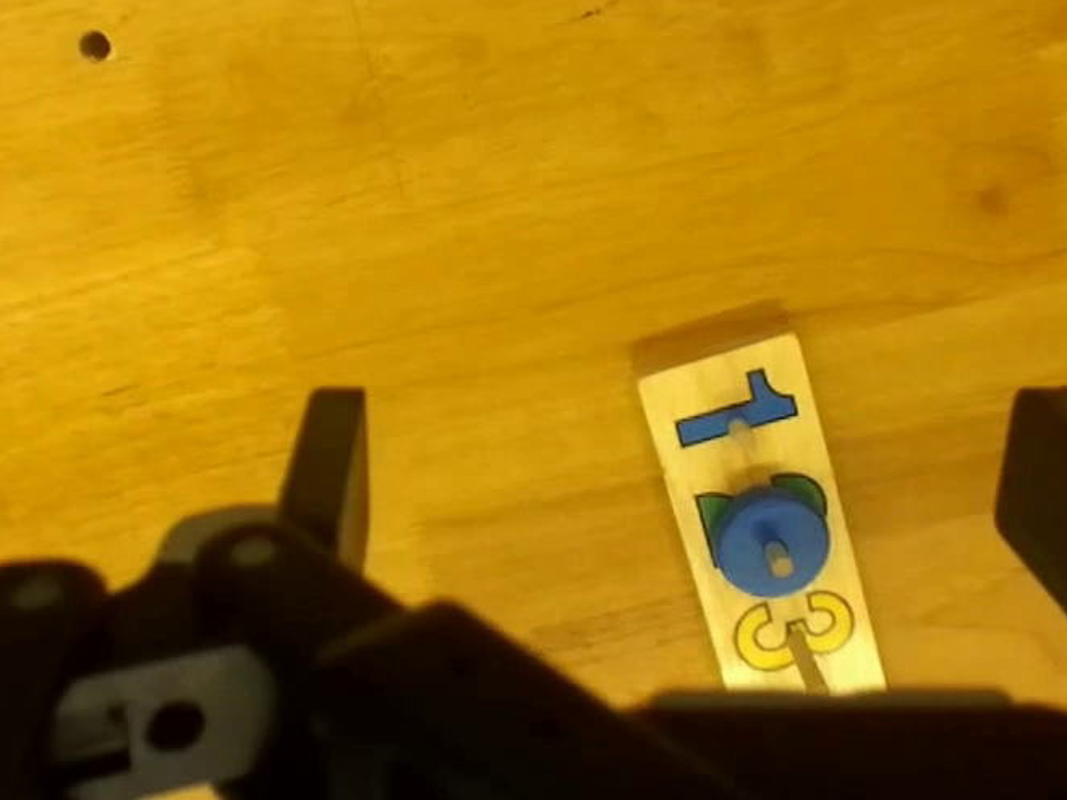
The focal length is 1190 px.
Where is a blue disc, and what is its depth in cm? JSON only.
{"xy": [769, 527], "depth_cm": 39.3}
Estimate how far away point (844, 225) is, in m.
0.381
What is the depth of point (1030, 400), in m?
0.156
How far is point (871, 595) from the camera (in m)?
0.417
